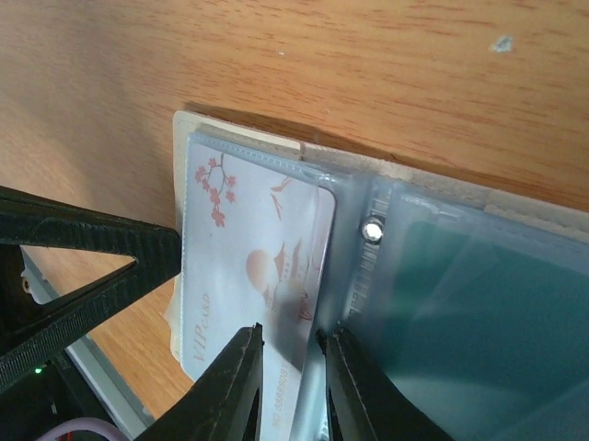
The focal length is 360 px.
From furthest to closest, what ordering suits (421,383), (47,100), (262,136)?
(47,100) > (262,136) > (421,383)

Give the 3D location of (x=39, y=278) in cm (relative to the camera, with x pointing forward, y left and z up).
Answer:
(29.5, 20.8, -5.0)

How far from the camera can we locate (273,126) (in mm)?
101

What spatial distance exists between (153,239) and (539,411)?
113 mm

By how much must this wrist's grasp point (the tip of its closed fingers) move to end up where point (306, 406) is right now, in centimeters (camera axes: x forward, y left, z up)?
(0.4, -0.4, -1.8)

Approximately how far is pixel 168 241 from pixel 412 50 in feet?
0.317

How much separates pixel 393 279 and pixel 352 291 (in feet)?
0.038

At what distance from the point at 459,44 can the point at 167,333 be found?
0.159m

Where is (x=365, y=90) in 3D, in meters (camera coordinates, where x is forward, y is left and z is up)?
(0.081, -0.017, 0.029)

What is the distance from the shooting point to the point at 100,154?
17.6 centimetres

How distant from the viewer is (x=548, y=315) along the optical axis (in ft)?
0.202

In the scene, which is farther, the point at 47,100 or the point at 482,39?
the point at 47,100

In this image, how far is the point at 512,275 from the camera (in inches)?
2.54

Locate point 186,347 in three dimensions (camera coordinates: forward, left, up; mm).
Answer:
(138, 40, -50)

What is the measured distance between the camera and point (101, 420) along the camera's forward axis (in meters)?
0.236

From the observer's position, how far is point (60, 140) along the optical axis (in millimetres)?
207

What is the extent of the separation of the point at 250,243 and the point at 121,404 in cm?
20.5

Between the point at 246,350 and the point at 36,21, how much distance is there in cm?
22.1

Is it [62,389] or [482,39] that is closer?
[482,39]

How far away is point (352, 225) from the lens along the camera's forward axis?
83 millimetres

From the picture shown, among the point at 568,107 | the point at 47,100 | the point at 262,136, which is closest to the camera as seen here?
the point at 568,107

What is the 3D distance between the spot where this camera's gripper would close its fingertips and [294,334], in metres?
0.004

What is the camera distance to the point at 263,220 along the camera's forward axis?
0.311 feet

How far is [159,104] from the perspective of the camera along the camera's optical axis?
0.135 meters

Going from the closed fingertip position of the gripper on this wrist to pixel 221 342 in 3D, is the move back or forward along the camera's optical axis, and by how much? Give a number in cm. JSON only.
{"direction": "forward", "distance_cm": 2.3}

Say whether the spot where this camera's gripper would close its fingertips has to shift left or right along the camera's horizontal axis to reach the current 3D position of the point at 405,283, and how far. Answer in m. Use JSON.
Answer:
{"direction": "right", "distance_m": 0.024}

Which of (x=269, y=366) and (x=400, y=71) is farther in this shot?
(x=269, y=366)
